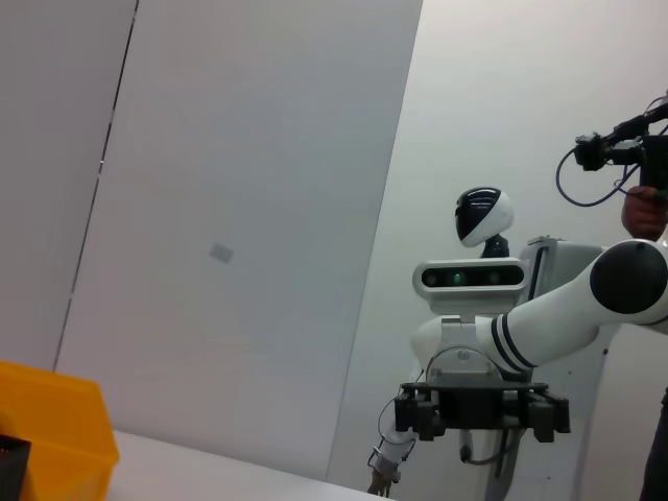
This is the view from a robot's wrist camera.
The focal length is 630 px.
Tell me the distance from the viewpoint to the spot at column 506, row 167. 2590 millimeters
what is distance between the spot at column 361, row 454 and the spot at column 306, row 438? 1838 millimeters
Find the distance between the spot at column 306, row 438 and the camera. 844 millimeters
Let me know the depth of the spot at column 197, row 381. 869 millimeters
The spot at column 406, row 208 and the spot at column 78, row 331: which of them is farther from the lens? The spot at column 406, row 208
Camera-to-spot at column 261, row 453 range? 849 millimeters
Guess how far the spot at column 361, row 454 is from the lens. 2584 millimeters
